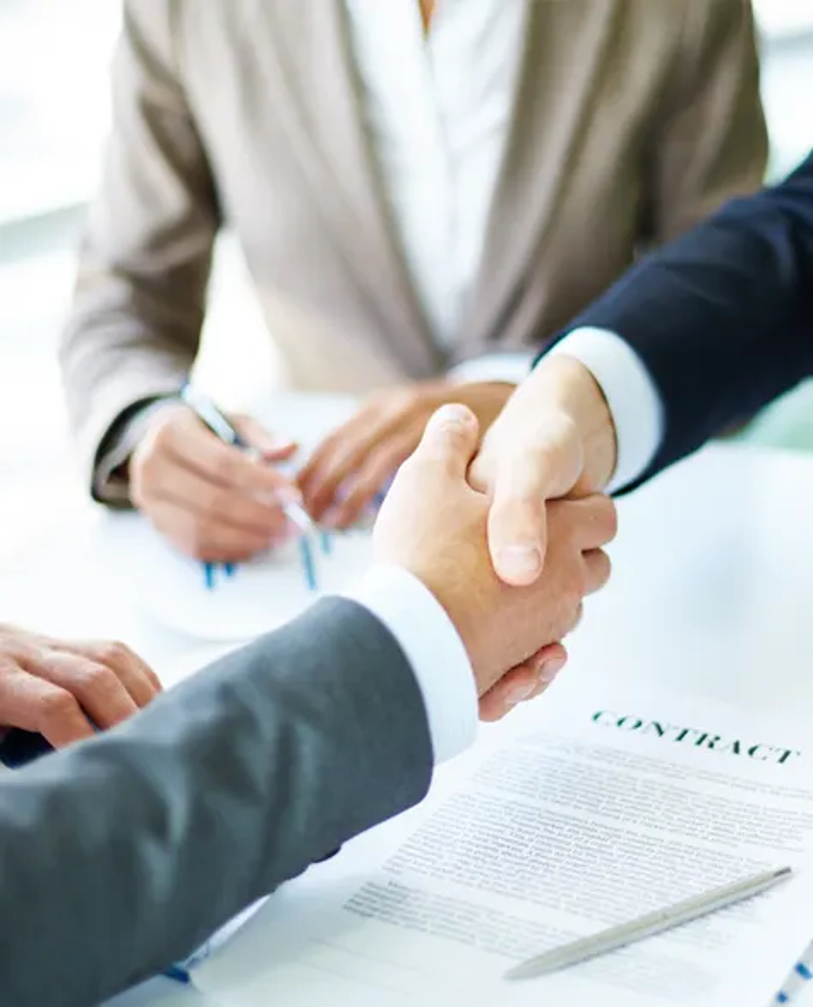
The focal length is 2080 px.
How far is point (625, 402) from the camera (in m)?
1.133
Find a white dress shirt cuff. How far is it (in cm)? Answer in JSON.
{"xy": [426, 652], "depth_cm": 86.8}
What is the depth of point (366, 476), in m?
1.216
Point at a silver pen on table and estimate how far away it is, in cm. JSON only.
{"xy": [647, 925], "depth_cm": 81.9}
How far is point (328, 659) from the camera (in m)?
0.851
